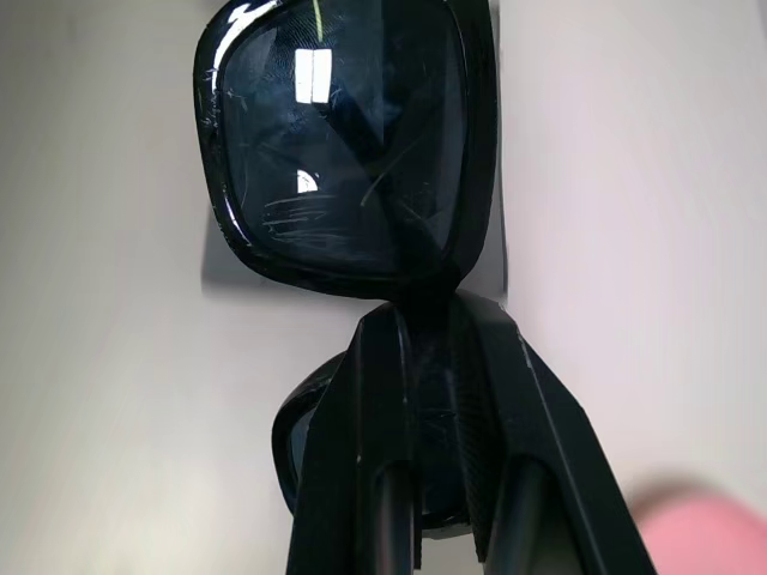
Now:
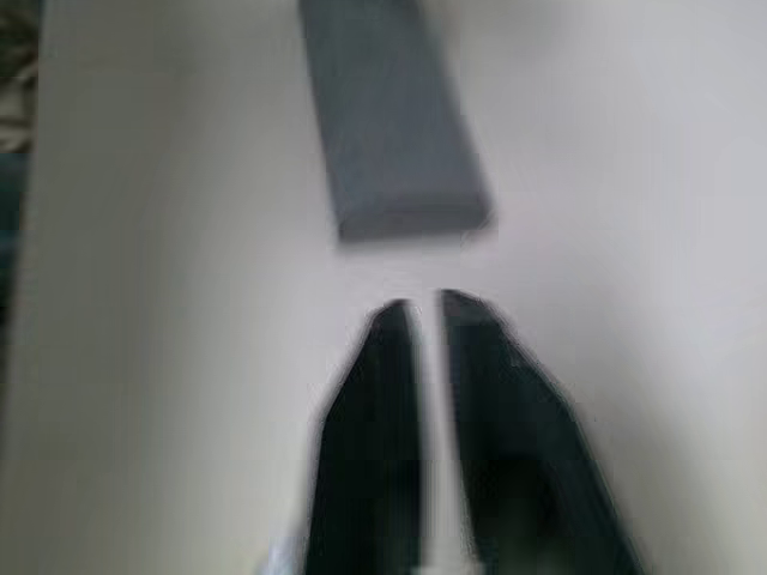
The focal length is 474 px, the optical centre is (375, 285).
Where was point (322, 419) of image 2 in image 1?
on the gripper
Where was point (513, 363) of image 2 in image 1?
on the gripper
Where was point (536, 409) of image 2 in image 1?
on the gripper
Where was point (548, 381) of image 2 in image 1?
on the gripper
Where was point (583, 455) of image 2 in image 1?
on the gripper
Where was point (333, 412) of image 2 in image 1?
on the gripper
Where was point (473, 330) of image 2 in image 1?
on the gripper
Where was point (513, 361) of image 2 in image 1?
on the gripper
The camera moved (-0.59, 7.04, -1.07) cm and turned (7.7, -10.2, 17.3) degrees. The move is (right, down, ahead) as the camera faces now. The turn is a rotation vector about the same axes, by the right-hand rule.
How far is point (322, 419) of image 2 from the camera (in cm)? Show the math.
In image 1: it moves with the camera, so can't triangulate
Depth by eye ≈ 6.8 cm
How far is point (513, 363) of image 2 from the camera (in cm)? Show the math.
In image 1: it moves with the camera, so can't triangulate
Depth by eye ≈ 7.2 cm
